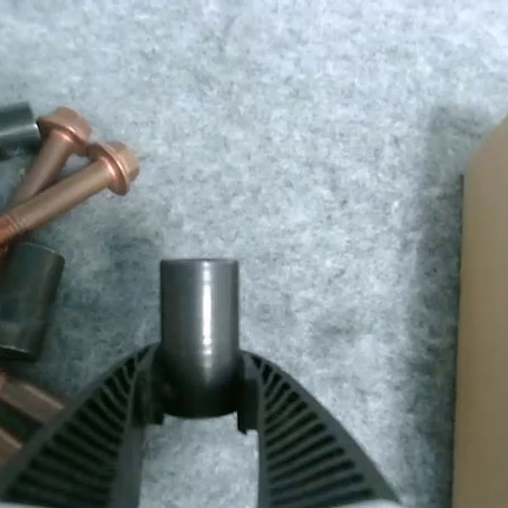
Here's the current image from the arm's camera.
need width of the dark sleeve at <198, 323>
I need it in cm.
1.8 centimetres
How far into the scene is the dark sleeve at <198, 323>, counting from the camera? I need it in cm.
11.4 centimetres
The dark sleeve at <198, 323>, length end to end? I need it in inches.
1.4 inches
